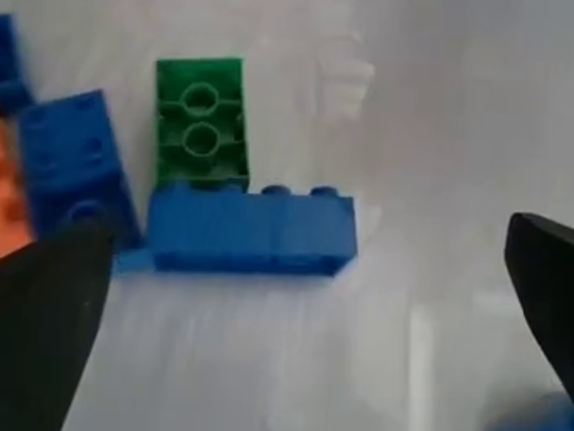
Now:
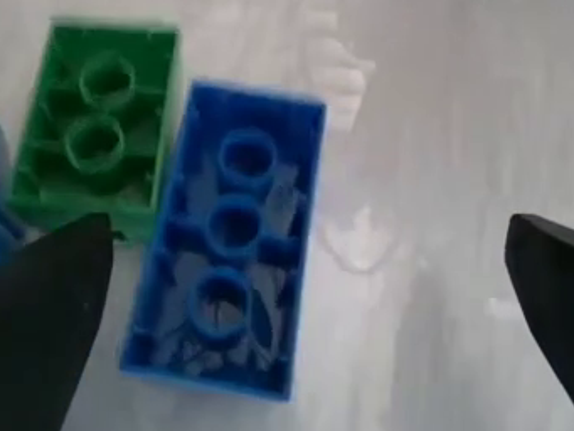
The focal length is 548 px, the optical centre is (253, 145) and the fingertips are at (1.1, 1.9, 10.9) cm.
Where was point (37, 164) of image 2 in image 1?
[167, 156]
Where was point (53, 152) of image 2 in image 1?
[175, 146]
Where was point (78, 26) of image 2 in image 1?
[174, 63]
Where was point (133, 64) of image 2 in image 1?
[216, 88]
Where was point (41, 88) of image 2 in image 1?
[157, 104]
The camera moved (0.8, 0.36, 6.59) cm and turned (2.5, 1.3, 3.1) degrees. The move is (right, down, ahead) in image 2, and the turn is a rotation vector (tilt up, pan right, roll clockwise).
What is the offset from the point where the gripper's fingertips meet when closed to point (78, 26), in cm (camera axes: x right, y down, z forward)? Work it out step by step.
In image 1: (174, 63)
Lens distortion: small
Corrected for the turn = (174, 63) rotated by (-2.5, -1.3, -3.1) degrees = (158, 92)
Disparity in x = 158 − 78 = 80 px
Pixels from centre = 158 − 253 = -95 px
Depth = (focal length × move right − pixels from centre × move ahead) ÷ disparity = (548 × 0.8 − (-95) × 6.59) ÷ 80 = (438.4 − (-626.05)) ÷ 80 = 1064.45 ÷ 80 = 13.3 cm
Right of the camera = (x − centre x) × depth ÷ focal length = (78 − 253) × 13.3 ÷ 548 = -4.2 cm
Down from the camera = (y − centre y) × depth ÷ focal length = (26 − 145) × 13.3 ÷ 548 = -2.9 cm
Offset = (right, down, depth) − fingertips = (-4.2, -2.9, 13.3) − (1.1, 1.9, 10.9) = (-5.3, -4.8, 2.4) cm
Between the fingers? no
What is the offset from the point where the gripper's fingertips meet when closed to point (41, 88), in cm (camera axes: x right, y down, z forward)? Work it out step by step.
In image 1: (157, 104)
Lens distortion: small
Corrected for the turn = (157, 104) rotated by (-2.5, -1.3, -3.1) degrees = (143, 133)
Disparity in x = 143 − 41 = 102 px
Pixels from centre = 143 − 253 = -110 px
Depth = (focal length × move right − pixels from centre × move ahead) ÷ disparity = (548 × 0.8 − (-110) × 6.59) ÷ 102 = (438.4 − (-724.9)) ÷ 102 = 1163.3 ÷ 102 = 11.4 cm
Right of the camera = (x − centre x) × depth ÷ focal length = (41 − 253) × 11.4 ÷ 548 = -4.4 cm
Down from the camera = (y − centre y) × depth ÷ focal length = (88 − 145) × 11.4 ÷ 548 = -1.2 cm
Offset = (right, down, depth) − fingertips = (-4.4, -1.2, 11.4) − (1.1, 1.9, 10.9) = (-5.5, -3.1, 0.5) cm
Between the fingers? no
